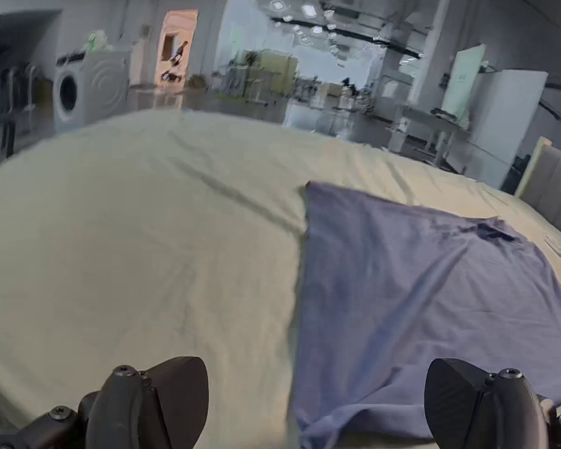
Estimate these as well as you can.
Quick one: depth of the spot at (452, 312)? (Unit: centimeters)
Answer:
about 28.3 centimeters
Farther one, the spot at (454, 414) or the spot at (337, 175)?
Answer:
the spot at (337, 175)
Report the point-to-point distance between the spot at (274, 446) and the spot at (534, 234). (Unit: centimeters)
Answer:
about 103.3 centimeters
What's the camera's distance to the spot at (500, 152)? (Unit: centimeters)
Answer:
about 229.3 centimeters
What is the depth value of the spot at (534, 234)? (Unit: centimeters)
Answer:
about 62.6 centimeters
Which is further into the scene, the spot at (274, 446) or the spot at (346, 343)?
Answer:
the spot at (346, 343)
